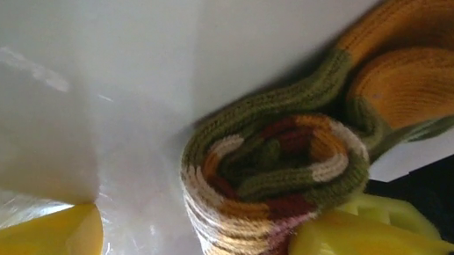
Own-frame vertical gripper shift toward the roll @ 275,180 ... up
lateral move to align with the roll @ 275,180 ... right 1.7 centimetres
